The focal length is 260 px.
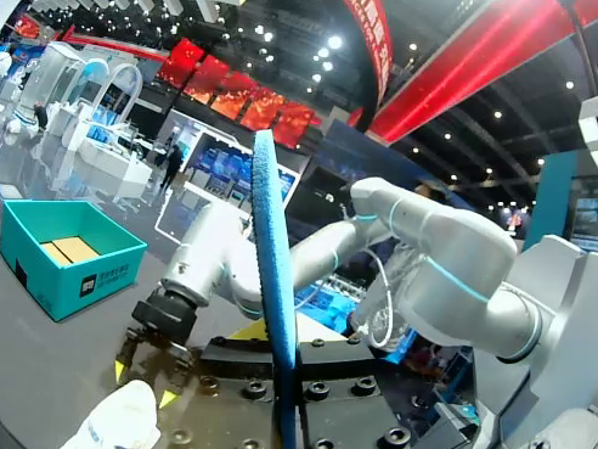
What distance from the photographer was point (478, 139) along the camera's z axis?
15.514 ft

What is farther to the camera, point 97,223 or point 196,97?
point 196,97

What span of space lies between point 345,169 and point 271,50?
14.879 feet

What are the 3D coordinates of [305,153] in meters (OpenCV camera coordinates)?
(0.162, -1.723, 6.145)

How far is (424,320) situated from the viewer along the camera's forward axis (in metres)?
0.303

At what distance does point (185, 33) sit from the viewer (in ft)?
15.531

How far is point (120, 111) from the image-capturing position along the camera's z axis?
13.558 feet

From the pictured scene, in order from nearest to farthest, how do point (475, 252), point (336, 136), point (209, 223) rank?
point (475, 252)
point (209, 223)
point (336, 136)

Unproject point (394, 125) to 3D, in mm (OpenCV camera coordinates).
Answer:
(2002, -2060, 4866)

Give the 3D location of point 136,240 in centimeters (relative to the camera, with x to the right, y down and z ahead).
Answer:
(-49.2, 5.0, 67.1)

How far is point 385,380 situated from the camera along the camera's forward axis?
7.595ft

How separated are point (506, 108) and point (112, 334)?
19.446ft

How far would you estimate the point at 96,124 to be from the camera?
3.655m

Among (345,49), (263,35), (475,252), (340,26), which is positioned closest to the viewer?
(475,252)

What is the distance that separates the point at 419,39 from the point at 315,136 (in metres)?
3.478

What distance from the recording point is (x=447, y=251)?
30.6cm

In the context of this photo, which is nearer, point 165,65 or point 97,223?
point 97,223

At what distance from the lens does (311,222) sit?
250.0cm

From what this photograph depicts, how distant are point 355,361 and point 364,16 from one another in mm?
4746

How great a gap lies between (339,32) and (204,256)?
492.0 cm

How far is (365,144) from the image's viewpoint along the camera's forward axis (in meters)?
2.380

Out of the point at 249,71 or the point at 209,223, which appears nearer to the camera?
the point at 209,223

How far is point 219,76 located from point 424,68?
4745mm
